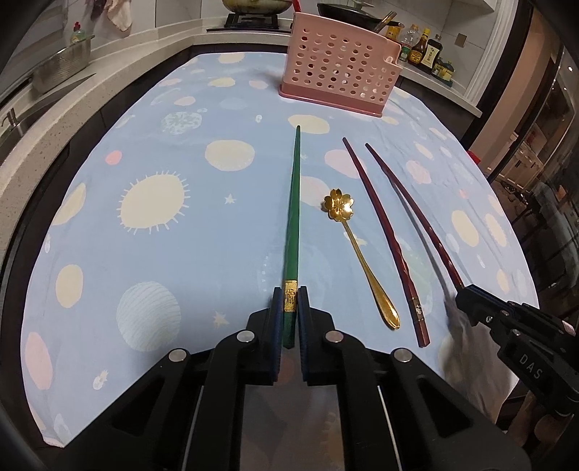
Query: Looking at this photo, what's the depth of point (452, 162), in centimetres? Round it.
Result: Around 31 centimetres.
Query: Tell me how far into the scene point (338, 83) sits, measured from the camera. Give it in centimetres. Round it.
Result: Roughly 28 centimetres from the viewpoint.
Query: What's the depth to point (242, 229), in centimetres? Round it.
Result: It's roughly 16 centimetres from the lens.
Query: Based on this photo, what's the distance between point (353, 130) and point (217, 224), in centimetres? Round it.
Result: My estimate is 23 centimetres.
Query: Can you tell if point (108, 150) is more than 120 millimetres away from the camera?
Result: yes
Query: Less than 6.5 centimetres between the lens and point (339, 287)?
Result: no
